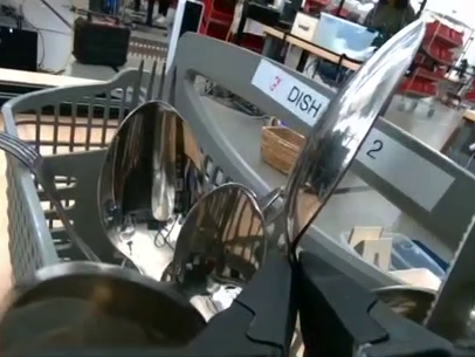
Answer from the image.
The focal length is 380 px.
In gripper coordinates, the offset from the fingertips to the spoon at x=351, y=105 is 1.5 cm to the right, 4.6 cm up and 0.3 cm forward.
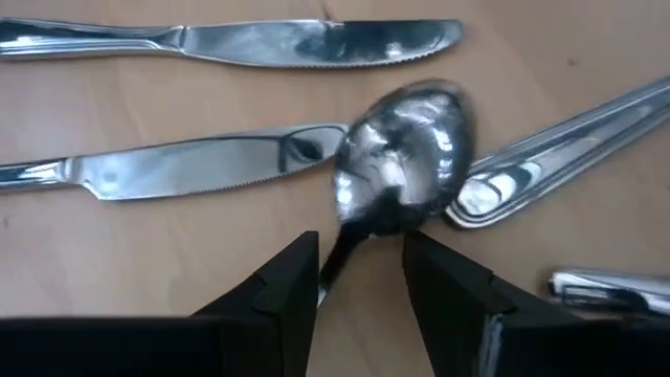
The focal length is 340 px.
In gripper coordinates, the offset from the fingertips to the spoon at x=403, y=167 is 1.0 cm to the right, 2.6 cm up and 0.0 cm back.
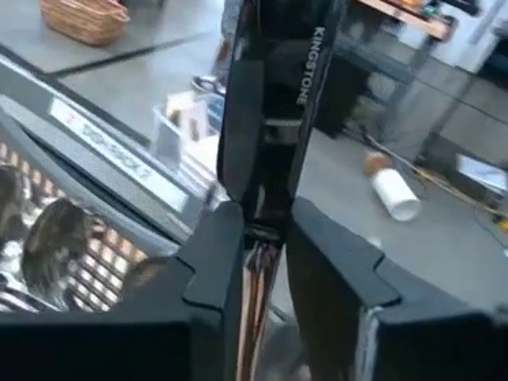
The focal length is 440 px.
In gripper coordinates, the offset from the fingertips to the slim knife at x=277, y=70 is 0.2 cm to the right, 3.8 cm up and 0.1 cm back.
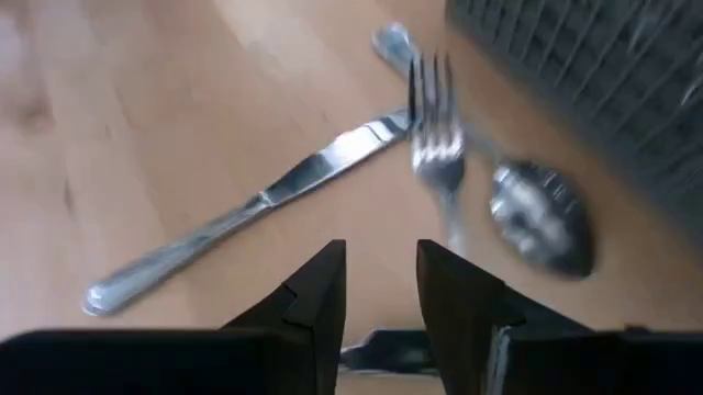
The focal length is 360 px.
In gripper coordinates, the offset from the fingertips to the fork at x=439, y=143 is 3.9 cm to the right, 1.3 cm up and 10.0 cm forward.
